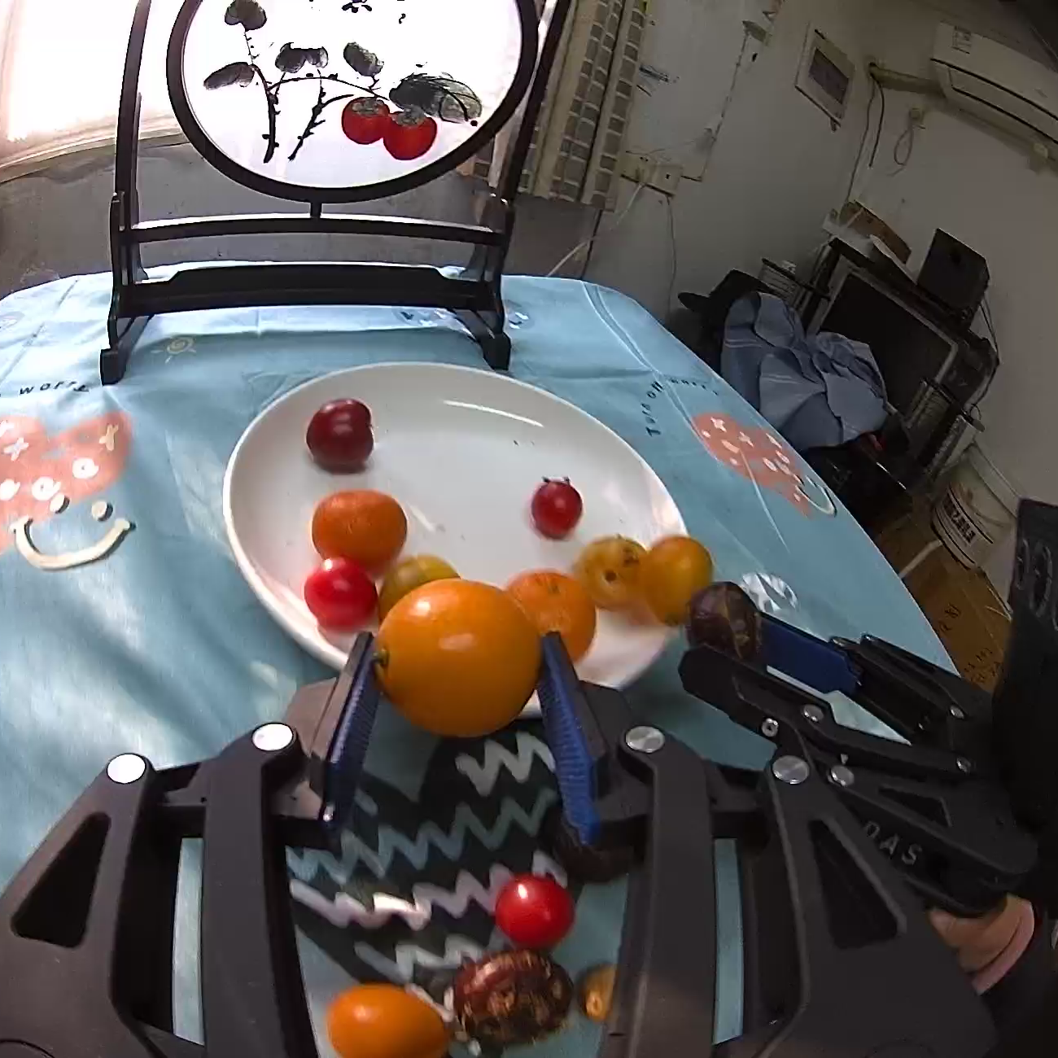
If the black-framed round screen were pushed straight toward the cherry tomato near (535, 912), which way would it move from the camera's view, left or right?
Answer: right
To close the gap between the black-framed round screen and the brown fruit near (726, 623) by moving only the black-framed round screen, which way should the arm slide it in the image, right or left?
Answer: right
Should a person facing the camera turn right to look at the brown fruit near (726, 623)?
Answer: no
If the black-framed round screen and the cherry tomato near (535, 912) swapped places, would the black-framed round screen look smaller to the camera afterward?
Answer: no
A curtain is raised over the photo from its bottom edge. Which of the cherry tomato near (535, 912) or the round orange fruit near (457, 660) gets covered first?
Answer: the cherry tomato
